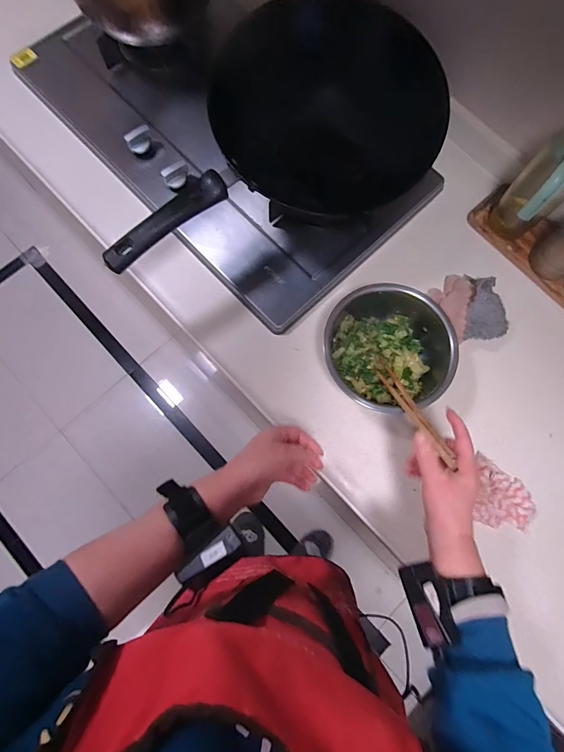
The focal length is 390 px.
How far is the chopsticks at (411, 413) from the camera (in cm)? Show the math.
Opposite edges: (377, 361), (455, 470)
Actual span ≈ 17.2 cm
Span in the image = √((455 - 377)² + (470 - 361)²) = 134 px
Distance = focal length × actual span / span in the image = 390 × 17.2 / 134 = 50.1 cm
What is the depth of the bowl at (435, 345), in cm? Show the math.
Opposite edges: (322, 348), (459, 348)
Actual span ≈ 20.1 cm
Span in the image = 459 - 322 = 137 px
Distance = focal length × actual span / span in the image = 390 × 20.1 / 137 = 57.2 cm
